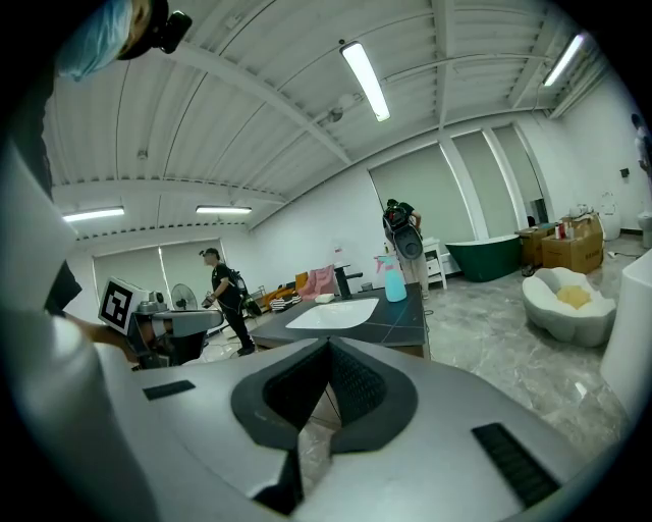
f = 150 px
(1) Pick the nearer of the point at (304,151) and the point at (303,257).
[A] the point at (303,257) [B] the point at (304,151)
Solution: [B]
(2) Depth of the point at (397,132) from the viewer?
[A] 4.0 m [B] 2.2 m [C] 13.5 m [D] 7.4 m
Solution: [B]
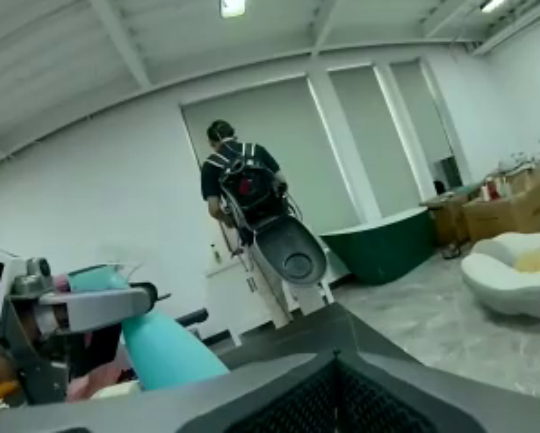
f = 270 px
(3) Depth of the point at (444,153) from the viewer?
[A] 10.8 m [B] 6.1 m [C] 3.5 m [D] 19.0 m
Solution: [C]
